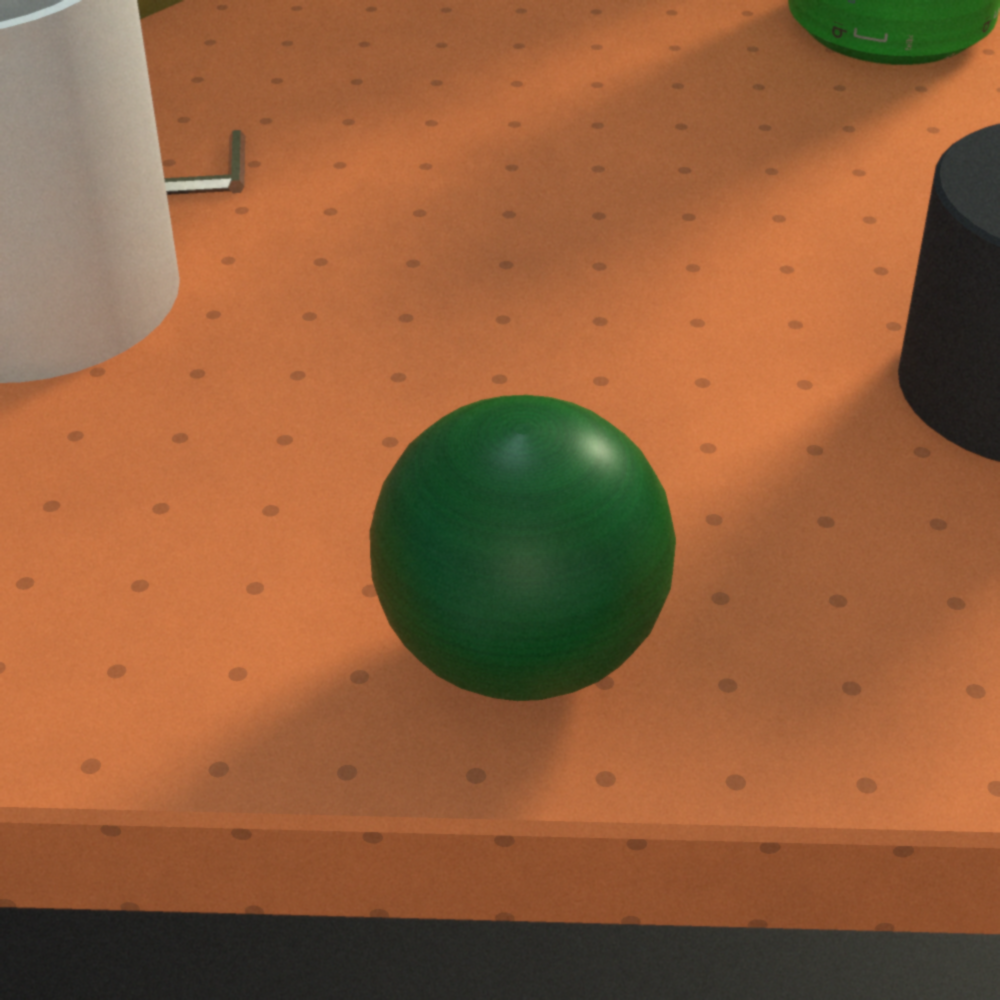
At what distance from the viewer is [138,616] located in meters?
0.350

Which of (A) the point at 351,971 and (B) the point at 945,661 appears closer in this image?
(B) the point at 945,661

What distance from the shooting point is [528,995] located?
1196 millimetres

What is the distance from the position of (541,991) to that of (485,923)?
2.67 inches

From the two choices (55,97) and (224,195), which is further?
(224,195)

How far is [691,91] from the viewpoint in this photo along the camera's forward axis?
1.674 ft

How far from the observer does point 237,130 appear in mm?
487

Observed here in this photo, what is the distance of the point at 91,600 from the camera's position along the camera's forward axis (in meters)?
0.354

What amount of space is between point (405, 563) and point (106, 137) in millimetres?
140

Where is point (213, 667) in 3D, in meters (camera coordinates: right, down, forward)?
(-0.056, 0.033, 0.340)

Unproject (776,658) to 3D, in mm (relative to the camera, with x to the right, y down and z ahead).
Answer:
(54, 31, 341)

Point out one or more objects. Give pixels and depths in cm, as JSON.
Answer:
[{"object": "ball", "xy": [522, 547], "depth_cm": 29.5}]

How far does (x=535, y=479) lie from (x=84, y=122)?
0.147 meters

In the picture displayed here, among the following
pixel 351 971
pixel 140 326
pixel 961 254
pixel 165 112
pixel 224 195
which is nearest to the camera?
pixel 961 254

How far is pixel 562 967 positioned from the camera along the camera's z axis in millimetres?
1213

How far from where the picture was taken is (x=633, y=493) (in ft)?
1.000

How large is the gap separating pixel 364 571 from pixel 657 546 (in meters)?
0.077

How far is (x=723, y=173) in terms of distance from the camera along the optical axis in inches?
18.73
